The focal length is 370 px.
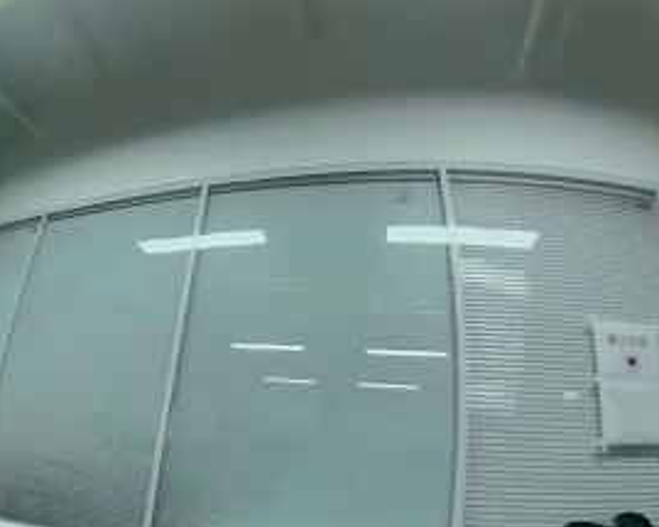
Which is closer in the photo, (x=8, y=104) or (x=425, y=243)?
(x=425, y=243)

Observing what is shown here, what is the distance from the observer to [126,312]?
1.543 m

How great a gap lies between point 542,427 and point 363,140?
146.3 cm

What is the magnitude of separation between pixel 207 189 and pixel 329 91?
90.4 centimetres

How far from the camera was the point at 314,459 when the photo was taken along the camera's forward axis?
3.979 feet

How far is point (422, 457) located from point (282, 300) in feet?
2.644

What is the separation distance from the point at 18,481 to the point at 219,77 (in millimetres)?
2667

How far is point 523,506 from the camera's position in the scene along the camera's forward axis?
1.103m

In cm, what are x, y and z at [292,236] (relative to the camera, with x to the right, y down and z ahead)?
(-15.9, -12.2, 168.7)

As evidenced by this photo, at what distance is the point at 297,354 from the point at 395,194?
853 millimetres

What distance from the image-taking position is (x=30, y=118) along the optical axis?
2.468m

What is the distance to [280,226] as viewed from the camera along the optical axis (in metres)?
1.720

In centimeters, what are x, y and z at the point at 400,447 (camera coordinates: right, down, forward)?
(27.7, 62.4, 122.8)

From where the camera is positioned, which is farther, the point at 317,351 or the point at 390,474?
the point at 317,351

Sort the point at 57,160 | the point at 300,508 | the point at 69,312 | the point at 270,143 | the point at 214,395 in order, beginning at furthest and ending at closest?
the point at 57,160, the point at 270,143, the point at 69,312, the point at 214,395, the point at 300,508

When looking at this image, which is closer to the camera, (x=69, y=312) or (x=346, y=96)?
(x=69, y=312)

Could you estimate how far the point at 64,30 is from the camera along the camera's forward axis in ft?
6.821

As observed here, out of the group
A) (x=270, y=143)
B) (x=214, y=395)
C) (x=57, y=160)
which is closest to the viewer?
(x=214, y=395)

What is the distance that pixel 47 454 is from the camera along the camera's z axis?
1.193 m

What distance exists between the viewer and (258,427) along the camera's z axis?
4.177ft

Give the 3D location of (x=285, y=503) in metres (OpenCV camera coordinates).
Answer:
(-0.115, 0.840, 1.132)

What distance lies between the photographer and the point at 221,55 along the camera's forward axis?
8.024 feet

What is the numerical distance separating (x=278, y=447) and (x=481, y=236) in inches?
47.00
